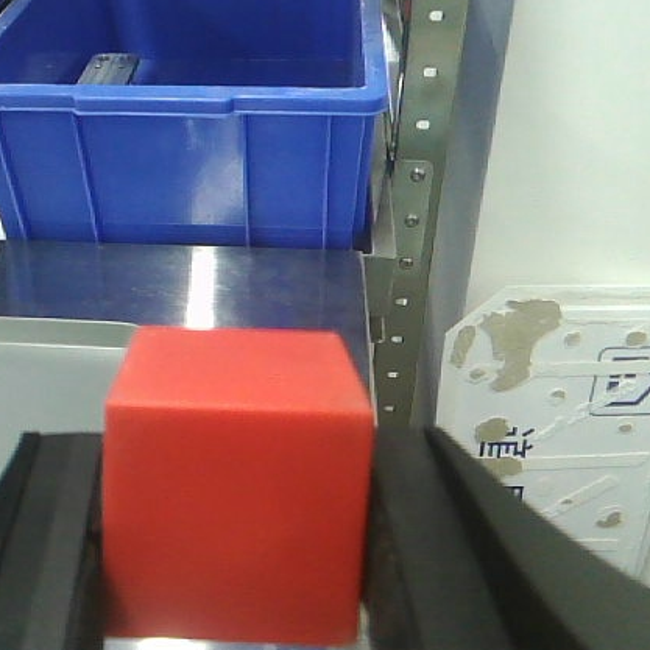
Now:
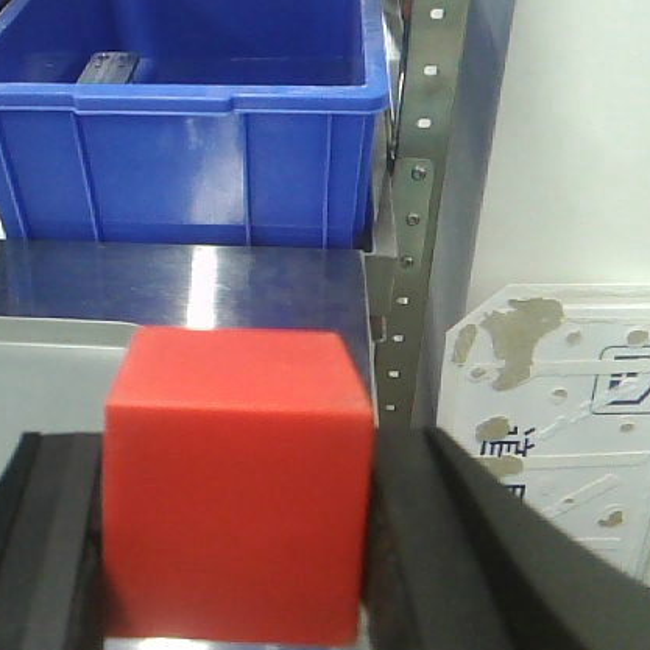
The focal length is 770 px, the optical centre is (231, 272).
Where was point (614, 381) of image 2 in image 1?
[613, 382]
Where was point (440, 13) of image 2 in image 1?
[439, 15]
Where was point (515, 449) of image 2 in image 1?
[513, 450]
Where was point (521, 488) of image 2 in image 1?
[520, 489]
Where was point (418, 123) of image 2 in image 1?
[417, 125]
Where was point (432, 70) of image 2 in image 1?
[431, 72]
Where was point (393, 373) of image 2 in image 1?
[392, 374]
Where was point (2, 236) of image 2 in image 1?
[2, 236]
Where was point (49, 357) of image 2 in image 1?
[49, 358]
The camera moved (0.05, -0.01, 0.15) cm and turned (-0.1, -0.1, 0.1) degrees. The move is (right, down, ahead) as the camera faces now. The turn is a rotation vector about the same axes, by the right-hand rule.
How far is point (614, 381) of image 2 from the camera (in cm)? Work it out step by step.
Match in image 1: (613, 382)
Lens distortion: small
Corrected for the turn = (613, 382) rotated by (0.1, 0.1, -0.1) degrees = (615, 380)
Parallax in x = 615 - 614 = 1 px, too small to triangulate
Estimated depth ~ 95.6 cm
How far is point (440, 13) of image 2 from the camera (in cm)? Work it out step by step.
Match in image 1: (439, 15)
Lens distortion: small
Corrected for the turn = (439, 15) rotated by (0.1, 0.1, -0.1) degrees = (440, 13)
Parallax in x = 440 - 440 = 0 px, too small to triangulate
Estimated depth ~ 69.2 cm
